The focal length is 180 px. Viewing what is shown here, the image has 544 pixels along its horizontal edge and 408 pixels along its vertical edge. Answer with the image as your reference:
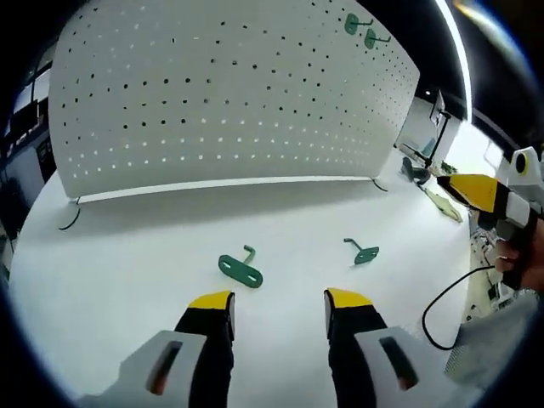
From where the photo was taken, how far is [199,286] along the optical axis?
142 millimetres

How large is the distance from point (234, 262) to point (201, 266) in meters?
0.039

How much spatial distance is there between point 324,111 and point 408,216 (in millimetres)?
322

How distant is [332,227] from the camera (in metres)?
0.253

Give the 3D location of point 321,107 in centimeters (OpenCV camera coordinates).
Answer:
(7.1, -15.9, 24.6)

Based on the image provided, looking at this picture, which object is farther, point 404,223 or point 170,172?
point 404,223

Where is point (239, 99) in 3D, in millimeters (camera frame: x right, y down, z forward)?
(-46, -134, 192)

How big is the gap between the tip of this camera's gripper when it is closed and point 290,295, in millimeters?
50

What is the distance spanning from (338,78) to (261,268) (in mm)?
292

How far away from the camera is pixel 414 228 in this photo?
0.322 m

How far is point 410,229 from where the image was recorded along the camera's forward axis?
31.3 cm

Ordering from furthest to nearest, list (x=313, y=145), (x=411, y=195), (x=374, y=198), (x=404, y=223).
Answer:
(x=411, y=195) → (x=374, y=198) → (x=404, y=223) → (x=313, y=145)

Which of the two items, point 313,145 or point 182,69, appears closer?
point 182,69

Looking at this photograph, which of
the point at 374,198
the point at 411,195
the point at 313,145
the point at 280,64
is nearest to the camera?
the point at 280,64

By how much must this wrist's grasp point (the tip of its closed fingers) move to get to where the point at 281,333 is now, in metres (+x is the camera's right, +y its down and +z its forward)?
(0.007, 0.056, 0.002)

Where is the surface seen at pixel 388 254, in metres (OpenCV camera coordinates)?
(0.175, 0.072, 0.234)

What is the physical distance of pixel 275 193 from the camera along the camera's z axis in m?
0.286

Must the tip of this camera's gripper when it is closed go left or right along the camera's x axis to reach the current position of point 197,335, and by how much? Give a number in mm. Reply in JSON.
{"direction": "left", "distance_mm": 32}

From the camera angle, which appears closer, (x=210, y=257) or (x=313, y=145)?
(x=210, y=257)

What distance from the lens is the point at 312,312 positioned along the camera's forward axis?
0.147 meters

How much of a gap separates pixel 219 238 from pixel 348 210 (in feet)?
0.724

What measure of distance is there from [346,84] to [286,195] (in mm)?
217

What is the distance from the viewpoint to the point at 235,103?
0.192 m

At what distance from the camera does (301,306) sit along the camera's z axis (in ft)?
0.494

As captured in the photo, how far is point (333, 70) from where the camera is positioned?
0.204 meters

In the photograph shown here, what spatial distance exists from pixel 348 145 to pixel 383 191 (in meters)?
0.192

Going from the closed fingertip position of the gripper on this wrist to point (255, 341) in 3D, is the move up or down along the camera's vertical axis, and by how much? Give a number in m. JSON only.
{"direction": "down", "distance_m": 0.057}
